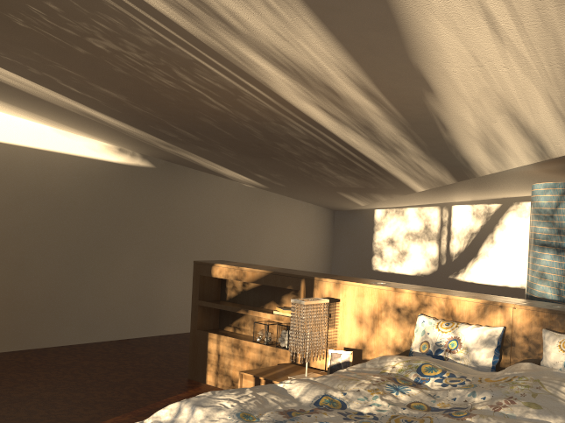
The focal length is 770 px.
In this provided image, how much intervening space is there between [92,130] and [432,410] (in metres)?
4.70

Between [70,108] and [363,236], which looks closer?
[70,108]

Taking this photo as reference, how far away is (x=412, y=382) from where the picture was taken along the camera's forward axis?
3889 mm

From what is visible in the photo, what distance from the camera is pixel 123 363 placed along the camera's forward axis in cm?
689

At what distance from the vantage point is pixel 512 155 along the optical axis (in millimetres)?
5331

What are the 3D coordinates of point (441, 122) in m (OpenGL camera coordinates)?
(0.99, 0.55, -4.76)

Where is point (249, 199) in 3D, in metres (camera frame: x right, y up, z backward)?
(-0.39, 0.14, -9.19)

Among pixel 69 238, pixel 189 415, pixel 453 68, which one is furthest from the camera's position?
pixel 69 238

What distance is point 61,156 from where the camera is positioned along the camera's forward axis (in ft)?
24.5

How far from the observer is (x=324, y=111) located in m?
5.01

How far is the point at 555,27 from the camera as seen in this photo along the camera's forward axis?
119 inches

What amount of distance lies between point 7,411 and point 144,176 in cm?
338

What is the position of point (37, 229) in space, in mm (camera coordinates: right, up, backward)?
(-2267, -165, -7323)

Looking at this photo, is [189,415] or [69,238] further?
[69,238]

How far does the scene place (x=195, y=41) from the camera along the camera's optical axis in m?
4.01

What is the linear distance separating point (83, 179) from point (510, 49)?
5.21m

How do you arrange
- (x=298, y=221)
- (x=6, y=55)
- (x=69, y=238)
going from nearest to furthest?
(x=6, y=55)
(x=69, y=238)
(x=298, y=221)

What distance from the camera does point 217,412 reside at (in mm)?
3222

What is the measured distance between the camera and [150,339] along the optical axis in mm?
8106

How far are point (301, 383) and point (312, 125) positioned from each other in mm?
2267

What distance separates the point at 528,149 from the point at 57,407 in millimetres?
3638

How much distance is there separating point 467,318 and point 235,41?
210 centimetres

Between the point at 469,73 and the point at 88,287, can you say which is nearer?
the point at 469,73
